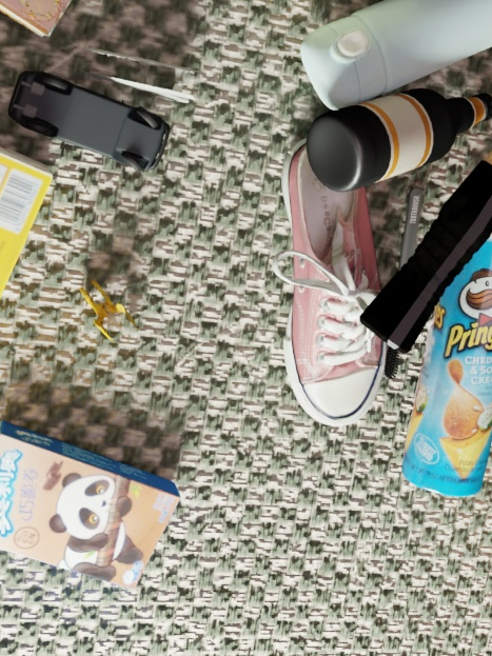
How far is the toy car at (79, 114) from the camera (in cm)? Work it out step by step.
Edges: (13, 91), (164, 148)
True span ≈ 11.7 cm
Apparent span = sqrt((164 - 13)^2 + (148 - 91)^2) = 161 px
Focal length ≈ 970 px
Distance = focal length * true span / apparent span = 970 * 11.7 / 161 = 70.5 cm
